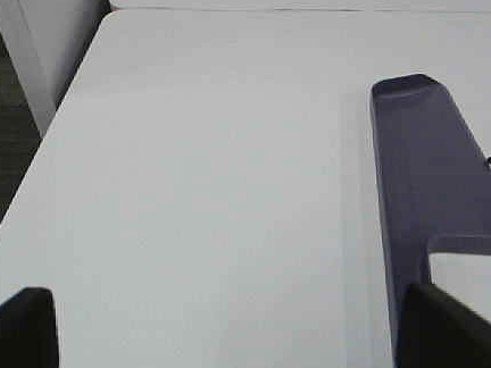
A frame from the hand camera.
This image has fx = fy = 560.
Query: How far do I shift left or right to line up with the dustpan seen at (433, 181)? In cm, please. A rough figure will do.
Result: Right 18cm
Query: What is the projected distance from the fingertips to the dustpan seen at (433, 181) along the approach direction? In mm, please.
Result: 348mm
